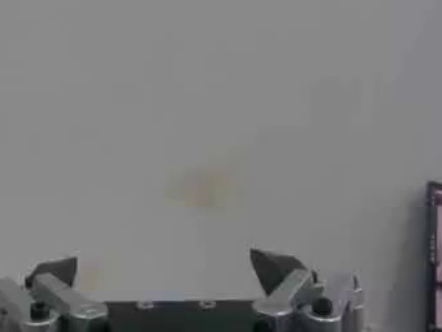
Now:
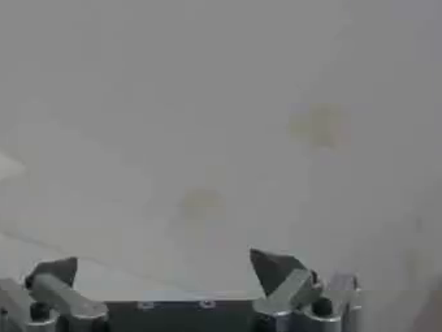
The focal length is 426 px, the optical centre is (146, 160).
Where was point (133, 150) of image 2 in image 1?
[9, 232]
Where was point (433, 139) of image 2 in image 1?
[312, 192]
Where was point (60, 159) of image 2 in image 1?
out of view
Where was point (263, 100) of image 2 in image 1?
[138, 169]
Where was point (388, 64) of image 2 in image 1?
[257, 123]
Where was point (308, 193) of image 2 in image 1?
[196, 259]
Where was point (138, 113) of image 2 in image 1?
[10, 194]
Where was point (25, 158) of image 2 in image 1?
out of view
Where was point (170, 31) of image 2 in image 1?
[36, 108]
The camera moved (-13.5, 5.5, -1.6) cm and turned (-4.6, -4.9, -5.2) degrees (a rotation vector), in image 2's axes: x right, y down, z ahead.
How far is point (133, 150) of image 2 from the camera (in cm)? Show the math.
Same point in image 1: (9, 232)
Lens distortion: small
Without the rotation = (9, 232) rotated by (4.6, 4.9, 5.2) degrees = (45, 185)
Disparity in x = 45 − 133 = -88 px
Pixels from centre = 45 − 146 = -101 px
Depth = (focal length × move right − pixels from centre × move ahead) ÷ disparity = (426 × (-13.5) − (-101) × (-1.6)) ÷ (-88) = (-5751 − 161.6) ÷ (-88) = -5912.6 ÷ (-88) = 67.2 cm
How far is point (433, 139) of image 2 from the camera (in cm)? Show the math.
Same point in image 1: (312, 192)
Lens distortion: too large to triangulate
Depth ≈ 64.3 cm
